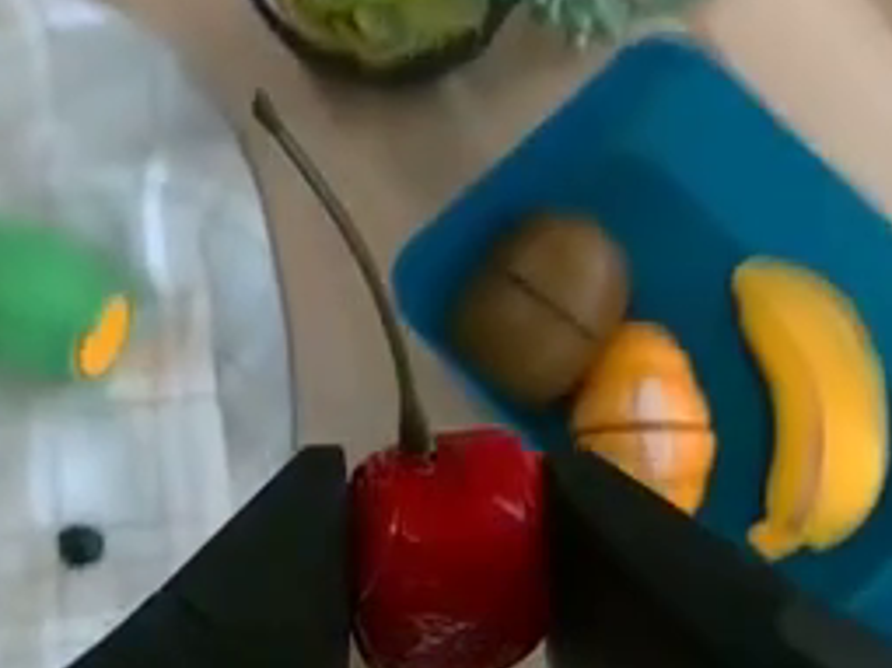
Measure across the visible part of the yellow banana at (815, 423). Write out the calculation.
Physical span ≈ 8.9 cm
Edges: (804, 270), (824, 546)
Span in the image = sqrt((824 - 804)^2 + (546 - 270)^2) = 277 px
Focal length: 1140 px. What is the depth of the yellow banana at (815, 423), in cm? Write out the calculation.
Distance = focal length * physical span / span in the image = 1140 * 8.9 / 277 = 36.6 cm
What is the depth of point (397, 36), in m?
0.356
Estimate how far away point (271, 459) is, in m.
0.384
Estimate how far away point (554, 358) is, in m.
0.356
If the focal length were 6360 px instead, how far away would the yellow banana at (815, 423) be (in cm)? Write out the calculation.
Distance = focal length * physical span / span in the image = 6360 * 8.9 / 277 = 204.3 cm
